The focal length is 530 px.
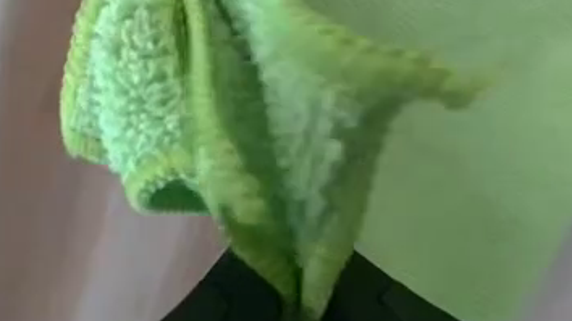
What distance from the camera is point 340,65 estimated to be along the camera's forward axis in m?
0.083

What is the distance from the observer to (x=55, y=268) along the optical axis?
16.9cm

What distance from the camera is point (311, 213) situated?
0.278 feet

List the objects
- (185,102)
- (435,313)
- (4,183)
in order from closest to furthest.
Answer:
(435,313) < (185,102) < (4,183)

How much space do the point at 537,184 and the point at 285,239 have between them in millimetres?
131

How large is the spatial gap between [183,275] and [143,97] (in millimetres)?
97

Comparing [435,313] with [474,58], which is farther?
[474,58]

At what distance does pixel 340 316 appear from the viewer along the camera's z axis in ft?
0.226

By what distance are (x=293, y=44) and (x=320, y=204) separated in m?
0.026

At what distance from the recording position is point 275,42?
86 mm

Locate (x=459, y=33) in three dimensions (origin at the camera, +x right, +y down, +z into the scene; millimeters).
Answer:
(54, -40, 167)

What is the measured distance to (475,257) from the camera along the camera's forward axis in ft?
0.623

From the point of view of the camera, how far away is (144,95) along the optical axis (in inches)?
3.69

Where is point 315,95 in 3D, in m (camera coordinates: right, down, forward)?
(0.005, -0.010, 0.083)

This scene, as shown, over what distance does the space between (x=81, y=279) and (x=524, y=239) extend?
15.4cm

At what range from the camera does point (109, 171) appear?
163 millimetres

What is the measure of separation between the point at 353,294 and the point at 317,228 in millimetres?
15

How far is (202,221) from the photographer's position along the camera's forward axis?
0.566 feet

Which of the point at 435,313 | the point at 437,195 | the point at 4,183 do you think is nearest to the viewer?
the point at 435,313

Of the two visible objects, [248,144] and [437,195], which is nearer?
[248,144]

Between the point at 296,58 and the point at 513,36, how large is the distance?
0.113 m

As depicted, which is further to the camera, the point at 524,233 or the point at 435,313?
the point at 524,233

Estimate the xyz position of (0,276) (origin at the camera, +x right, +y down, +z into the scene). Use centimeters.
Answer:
(-9.5, 3.9, 16.6)
